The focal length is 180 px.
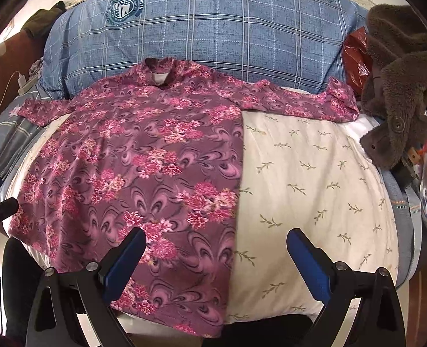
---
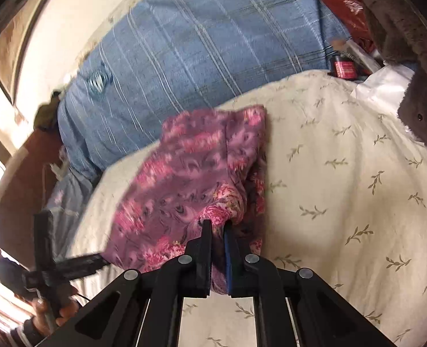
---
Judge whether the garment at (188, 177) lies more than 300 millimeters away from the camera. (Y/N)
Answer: N
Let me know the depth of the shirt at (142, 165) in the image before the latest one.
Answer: 227 millimeters
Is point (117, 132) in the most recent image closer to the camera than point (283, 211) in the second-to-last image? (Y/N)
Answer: N
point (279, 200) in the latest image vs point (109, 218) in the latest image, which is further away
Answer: Point (109, 218) in the latest image
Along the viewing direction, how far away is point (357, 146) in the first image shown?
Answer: 254 millimeters
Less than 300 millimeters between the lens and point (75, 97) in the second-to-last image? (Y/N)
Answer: N
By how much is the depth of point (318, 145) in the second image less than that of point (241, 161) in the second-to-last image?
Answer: 57 millimeters
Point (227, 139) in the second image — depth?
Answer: 229 millimeters
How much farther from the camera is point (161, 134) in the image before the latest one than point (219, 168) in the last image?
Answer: 70 millimeters
